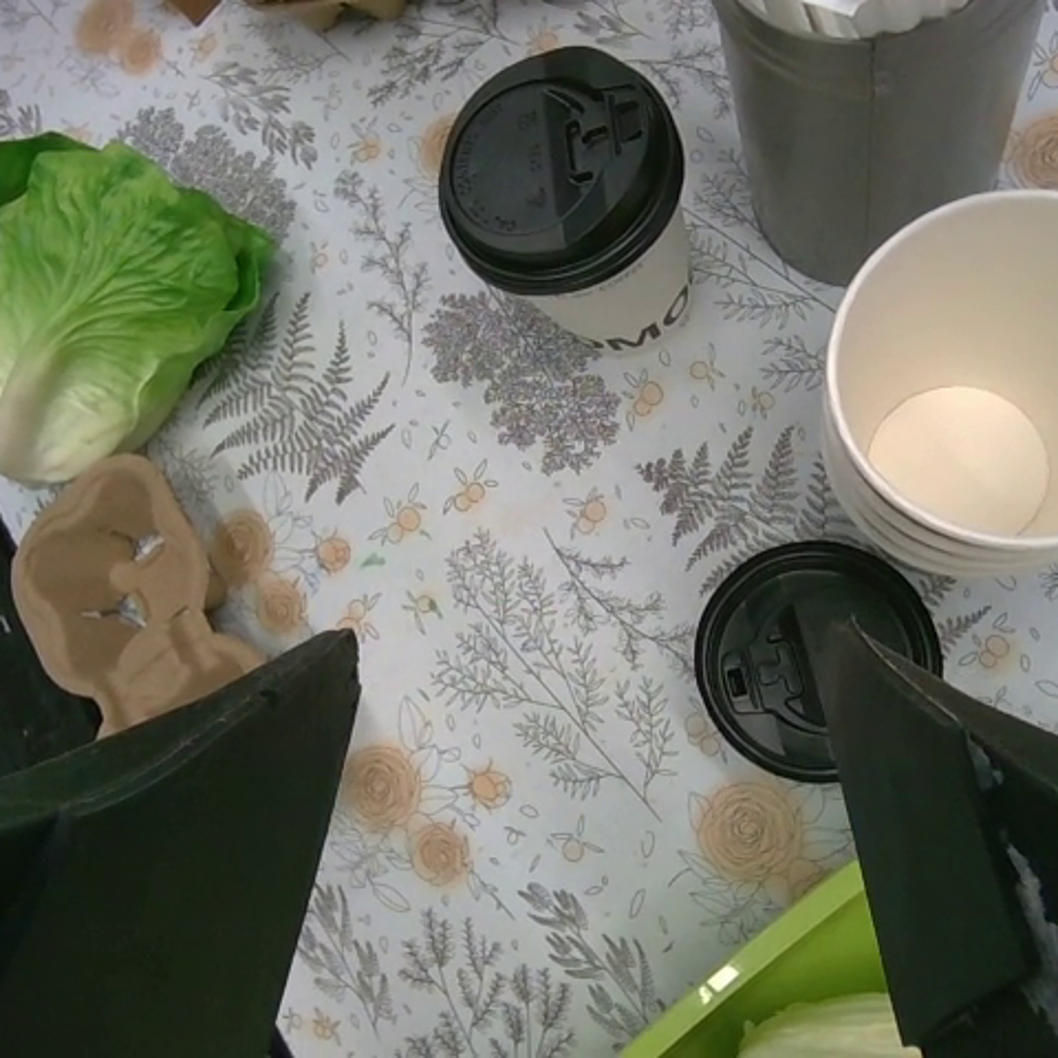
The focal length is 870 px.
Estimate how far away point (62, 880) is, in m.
0.069
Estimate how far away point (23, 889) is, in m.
0.064
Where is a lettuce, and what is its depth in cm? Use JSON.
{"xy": [115, 276], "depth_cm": 39.5}
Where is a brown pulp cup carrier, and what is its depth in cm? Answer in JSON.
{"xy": [115, 585], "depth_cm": 46.0}
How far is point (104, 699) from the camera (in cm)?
40.5
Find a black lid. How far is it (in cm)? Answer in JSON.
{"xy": [565, 159], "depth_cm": 29.6}
